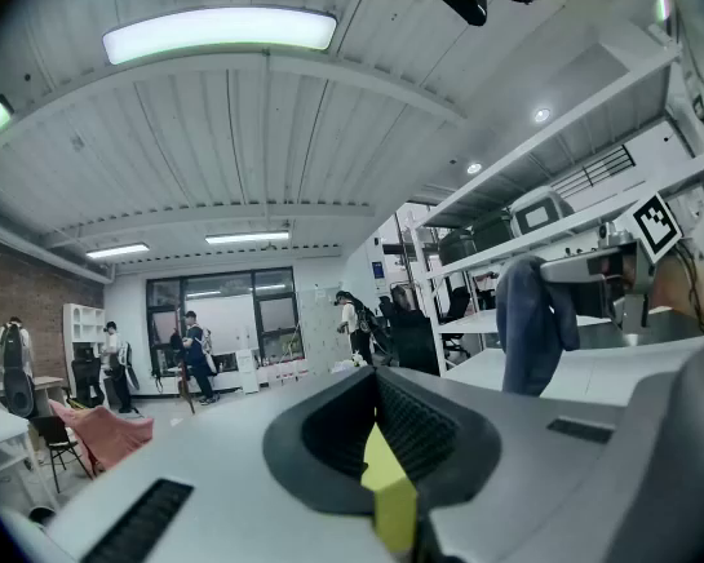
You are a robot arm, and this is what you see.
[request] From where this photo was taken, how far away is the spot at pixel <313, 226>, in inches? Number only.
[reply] 140.5
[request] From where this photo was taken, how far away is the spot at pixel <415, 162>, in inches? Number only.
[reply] 82.0
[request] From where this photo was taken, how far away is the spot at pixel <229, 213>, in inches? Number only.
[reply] 90.9
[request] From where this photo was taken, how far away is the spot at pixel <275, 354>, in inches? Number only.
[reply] 165.5
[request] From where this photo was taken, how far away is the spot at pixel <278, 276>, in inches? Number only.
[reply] 178.0
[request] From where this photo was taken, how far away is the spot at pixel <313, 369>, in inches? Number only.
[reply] 147.9
